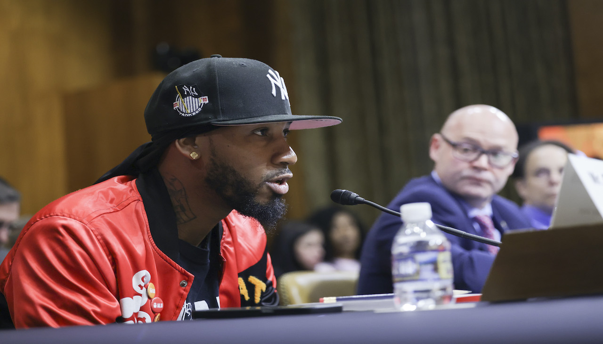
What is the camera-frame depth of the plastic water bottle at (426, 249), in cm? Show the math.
Opposite edges: (416, 202), (425, 308)
True size across the line of sight ≈ 15.1 cm
Apparent size = √((425 − 416)² + (308 − 202)²) = 106 px
Focal length ≈ 1270 px
Depth = focal length × true size / apparent size = 1270 × 15.1 / 106 = 180.9 cm
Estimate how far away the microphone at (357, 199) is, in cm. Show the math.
Opposite edges: (330, 194), (500, 241)
True size across the line of sight ≈ 33.9 cm
Apparent size = √((500 − 330)² + (241 − 194)²) = 176 px
Depth = focal length × true size / apparent size = 1270 × 33.9 / 176 = 244.6 cm
